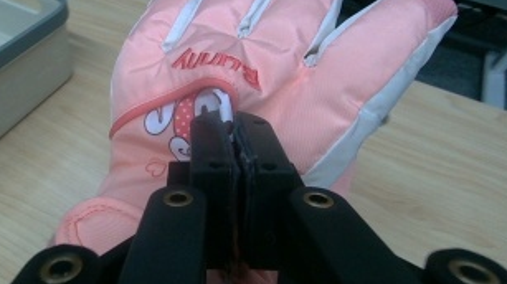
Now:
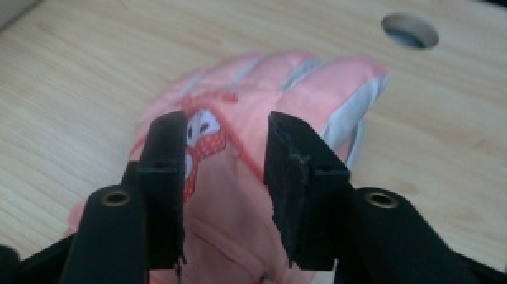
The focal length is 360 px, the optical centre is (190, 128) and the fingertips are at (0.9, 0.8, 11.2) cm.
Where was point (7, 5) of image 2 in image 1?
[37, 93]
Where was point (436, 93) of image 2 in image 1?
[384, 166]
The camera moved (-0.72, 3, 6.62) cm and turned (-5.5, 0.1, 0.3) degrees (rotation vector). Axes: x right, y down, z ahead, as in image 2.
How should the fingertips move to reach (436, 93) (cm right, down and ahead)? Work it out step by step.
In image 1: (384, 166)
Lens distortion: small
Corrected for the turn = (384, 166) rotated by (5.5, -0.1, -0.3) degrees = (382, 130)
Parallax in x = 382 - 436 = -54 px
Pixels from centre = 382 - 190 = 192 px
Depth = (focal length · move right - pixels from centre · move ahead) / parallax = (360 · (-0.72) - 192 · 6.62) / (-54) = (-259.2 - 1271.04) / (-54) = -1530.24 / (-54) = 28.3 cm
Right of the camera ≈ 19.6 cm
Down from the camera ≈ -2.8 cm
Offset = (right, down, depth) - fingertips = (19.6, -2.8, 28.3) - (0.9, 0.8, 11.2) = (18.7, -3.6, 17.1) cm
Between the fingers? no
